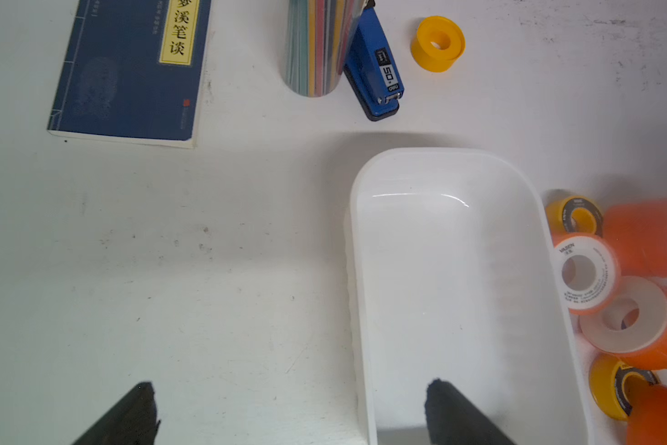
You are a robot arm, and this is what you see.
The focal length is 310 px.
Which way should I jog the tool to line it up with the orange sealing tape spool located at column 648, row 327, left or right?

right

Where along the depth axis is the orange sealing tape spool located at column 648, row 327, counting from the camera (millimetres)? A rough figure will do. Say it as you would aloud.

two hundred forty-eight millimetres

